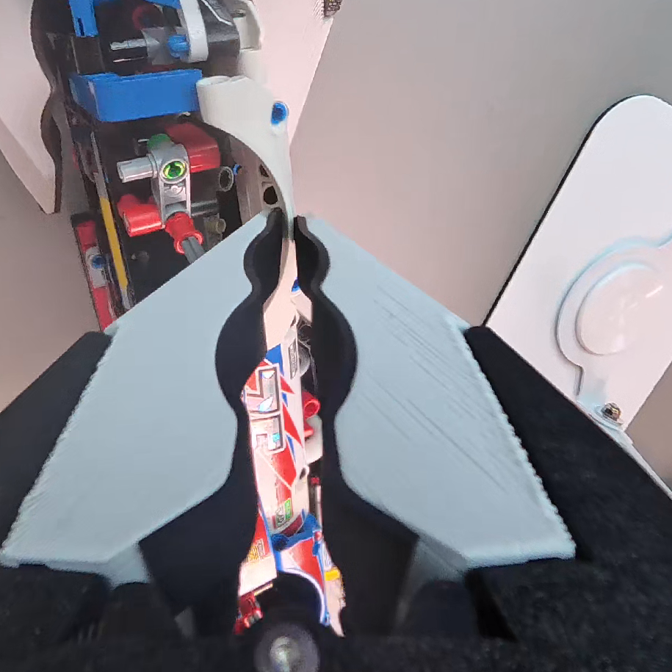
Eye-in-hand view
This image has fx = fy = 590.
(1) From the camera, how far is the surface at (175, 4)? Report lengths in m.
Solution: The surface at (175, 4) sits about 0.122 metres away.
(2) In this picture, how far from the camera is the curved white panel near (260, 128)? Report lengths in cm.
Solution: It's roughly 13.1 centimetres from the lens.
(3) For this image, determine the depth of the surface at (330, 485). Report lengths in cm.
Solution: It's about 7.6 centimetres away.
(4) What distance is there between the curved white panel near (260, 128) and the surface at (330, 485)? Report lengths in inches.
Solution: It comes to 3.5 inches.
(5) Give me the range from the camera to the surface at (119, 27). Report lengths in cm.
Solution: Somewhere near 12.7 centimetres.
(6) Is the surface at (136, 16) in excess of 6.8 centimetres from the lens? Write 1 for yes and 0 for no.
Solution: 1
